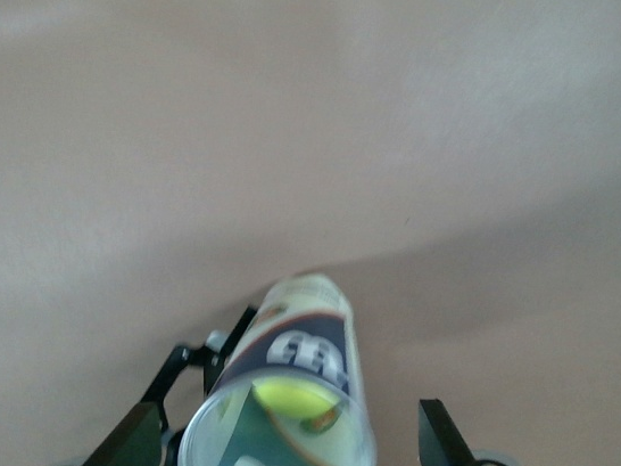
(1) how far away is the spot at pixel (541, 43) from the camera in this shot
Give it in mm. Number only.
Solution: 336
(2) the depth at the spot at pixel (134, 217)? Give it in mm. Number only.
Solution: 365
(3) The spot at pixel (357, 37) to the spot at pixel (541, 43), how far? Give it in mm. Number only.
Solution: 141
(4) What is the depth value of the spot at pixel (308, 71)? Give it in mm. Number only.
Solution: 347
